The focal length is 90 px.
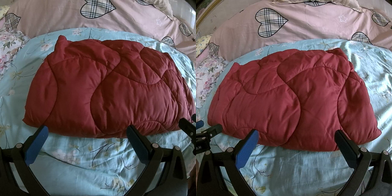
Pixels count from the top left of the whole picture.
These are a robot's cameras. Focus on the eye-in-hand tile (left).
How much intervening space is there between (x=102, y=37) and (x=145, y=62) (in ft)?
1.039

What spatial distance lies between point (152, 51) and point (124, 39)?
0.247m

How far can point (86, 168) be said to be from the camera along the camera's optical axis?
0.531 feet

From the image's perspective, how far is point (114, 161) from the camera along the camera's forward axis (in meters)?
0.178

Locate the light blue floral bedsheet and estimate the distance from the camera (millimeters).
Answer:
(91, 153), 182 millimeters

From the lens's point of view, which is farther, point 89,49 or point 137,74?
point 89,49

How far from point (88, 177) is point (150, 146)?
0.534ft

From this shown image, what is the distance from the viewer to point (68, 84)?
0.529ft

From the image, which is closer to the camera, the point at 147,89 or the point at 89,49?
the point at 147,89

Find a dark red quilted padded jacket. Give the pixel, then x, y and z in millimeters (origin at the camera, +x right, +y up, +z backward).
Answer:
(106, 90), at (16, 13, -164)

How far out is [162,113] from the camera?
148 millimetres

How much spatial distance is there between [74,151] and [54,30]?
0.606 meters

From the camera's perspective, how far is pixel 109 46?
0.823ft

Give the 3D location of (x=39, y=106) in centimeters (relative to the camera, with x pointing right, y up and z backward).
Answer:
(-10.5, -1.6, -14.5)

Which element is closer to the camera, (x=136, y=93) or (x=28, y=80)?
(x=136, y=93)

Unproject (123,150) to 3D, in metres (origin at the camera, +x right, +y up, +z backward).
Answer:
(0.064, -0.125, -0.192)

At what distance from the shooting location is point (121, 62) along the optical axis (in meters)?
0.199

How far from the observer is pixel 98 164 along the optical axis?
6.73 inches

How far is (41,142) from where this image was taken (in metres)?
0.077
